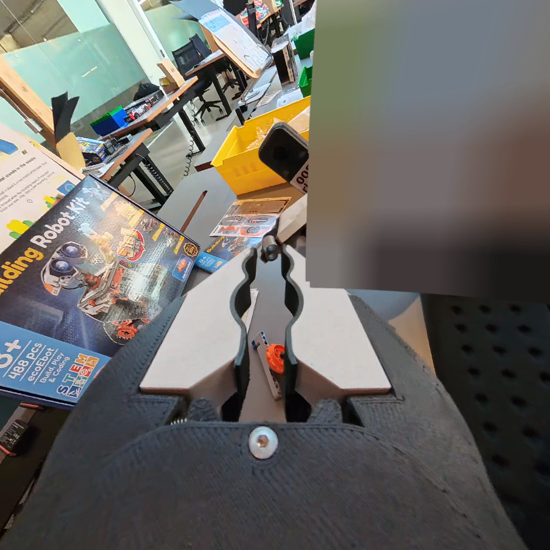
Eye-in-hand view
camera distance: the point at 253,121 less than the orange gear at 275,357?

No

Depth to the small blue booklet at 221,250, please. Reply in plain English.

Maybe 51.6 centimetres.

Checking: how far is the blue robot kit box at 72,282 from my camera right now? Reply in plain English.

Its depth is about 33.2 centimetres.

Distance of the sticker sheet at 250,218 from the lens? Reply in plain English.

About 55.2 centimetres.

Checking: how far is the dark table at 208,196 from my camera right now? Reply in plain English.

Somewhere near 71.5 centimetres.

Which is closest to the camera between the point at 169,92 and the point at 515,474? Reply in plain English.

The point at 515,474, I think.

does the camera sit more than 13 centimetres from the point at 297,320

No

is the point at 71,46 nearer to camera compared to the point at 524,443

No

